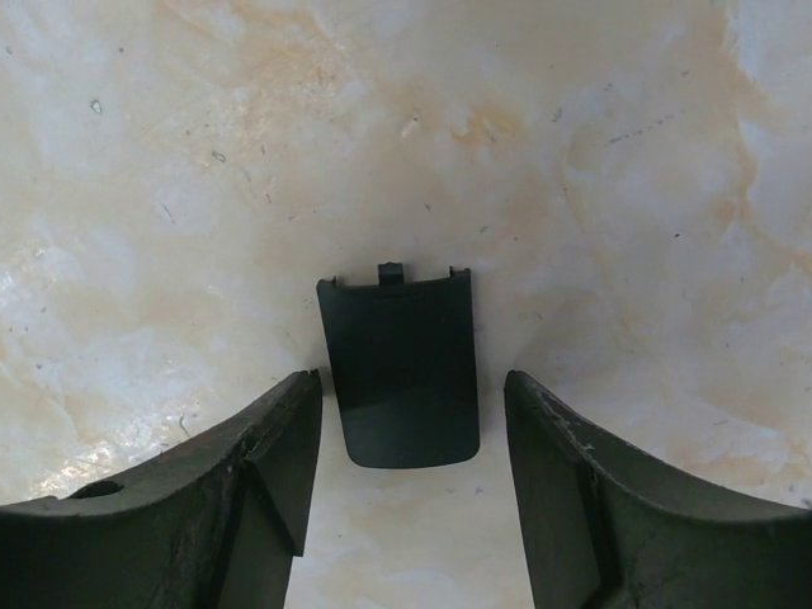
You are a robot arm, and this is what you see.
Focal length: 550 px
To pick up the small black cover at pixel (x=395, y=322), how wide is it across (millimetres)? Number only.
38

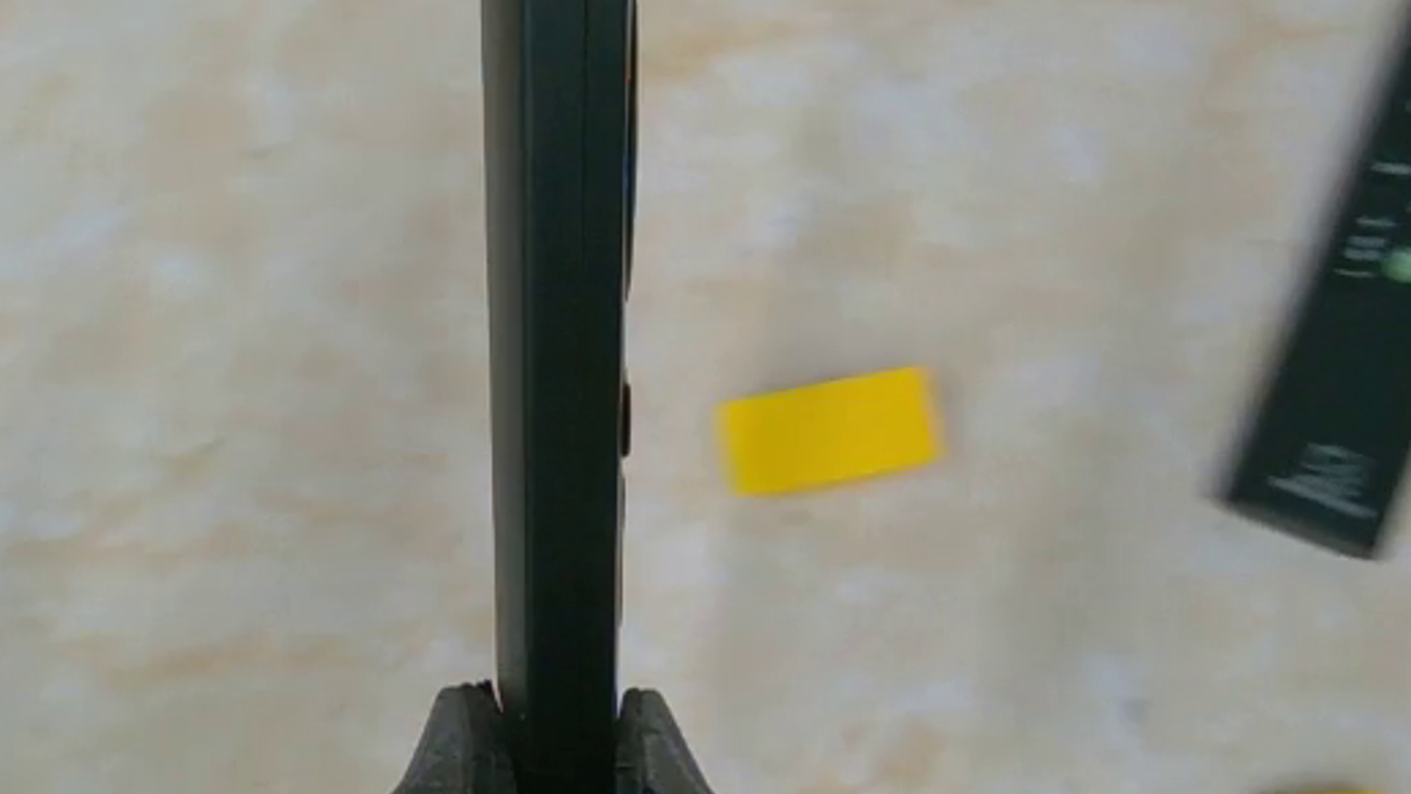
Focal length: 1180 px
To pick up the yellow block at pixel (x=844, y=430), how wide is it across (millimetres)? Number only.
26

